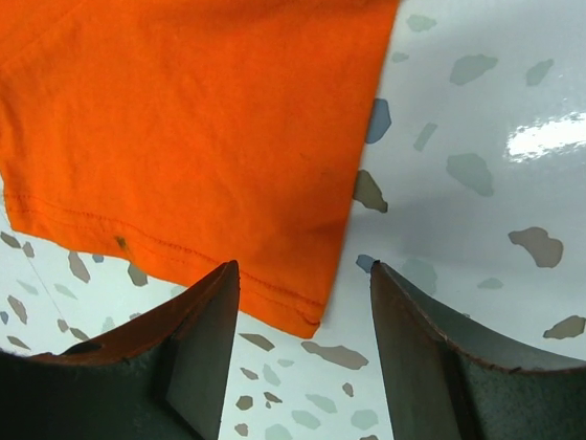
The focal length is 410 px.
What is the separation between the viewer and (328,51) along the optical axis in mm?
136

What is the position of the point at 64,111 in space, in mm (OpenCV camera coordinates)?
(-100, -47, 182)

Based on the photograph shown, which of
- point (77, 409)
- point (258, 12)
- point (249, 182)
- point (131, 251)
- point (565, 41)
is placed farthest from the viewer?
point (131, 251)

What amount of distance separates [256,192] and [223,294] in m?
0.06

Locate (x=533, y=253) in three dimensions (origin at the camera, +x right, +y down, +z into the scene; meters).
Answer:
(0.085, 0.012, 0.141)

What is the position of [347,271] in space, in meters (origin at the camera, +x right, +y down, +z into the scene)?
(0.023, 0.021, 0.169)

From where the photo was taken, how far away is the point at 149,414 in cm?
6.7

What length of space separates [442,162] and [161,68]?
110 mm

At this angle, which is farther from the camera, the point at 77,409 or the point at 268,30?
the point at 268,30

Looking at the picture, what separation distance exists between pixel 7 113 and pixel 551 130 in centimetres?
22.4

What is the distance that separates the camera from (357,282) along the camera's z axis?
0.557ft

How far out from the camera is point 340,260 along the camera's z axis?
0.17m

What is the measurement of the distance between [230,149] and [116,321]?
132 millimetres

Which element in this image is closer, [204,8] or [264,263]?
[204,8]

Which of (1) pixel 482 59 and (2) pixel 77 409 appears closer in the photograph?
(2) pixel 77 409

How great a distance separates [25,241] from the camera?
0.755 ft

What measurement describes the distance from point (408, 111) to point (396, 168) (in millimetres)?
20

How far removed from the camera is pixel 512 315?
153 millimetres

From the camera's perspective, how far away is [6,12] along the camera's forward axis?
0.17 meters

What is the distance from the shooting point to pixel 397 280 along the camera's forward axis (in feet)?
0.40

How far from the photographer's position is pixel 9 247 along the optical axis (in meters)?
0.24

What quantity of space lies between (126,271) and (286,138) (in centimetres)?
11.7

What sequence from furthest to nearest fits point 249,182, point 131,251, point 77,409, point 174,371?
point 131,251
point 249,182
point 174,371
point 77,409
